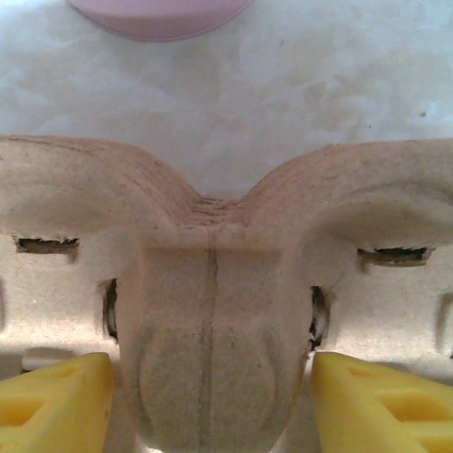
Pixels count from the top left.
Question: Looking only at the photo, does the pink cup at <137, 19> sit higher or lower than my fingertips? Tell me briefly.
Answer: In the photo, the pink cup at <137, 19> appears higher than the fingertips.

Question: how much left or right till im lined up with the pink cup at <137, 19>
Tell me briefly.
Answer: About 2.7 cm left, I think.

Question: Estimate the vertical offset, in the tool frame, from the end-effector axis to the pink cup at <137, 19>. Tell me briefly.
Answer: It's 8.4 cm up in the gripper's frame.

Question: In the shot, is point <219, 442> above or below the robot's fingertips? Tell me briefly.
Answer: Point <219, 442> appears below the robot's fingertips in the shot.

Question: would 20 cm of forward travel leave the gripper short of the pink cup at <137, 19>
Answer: No.

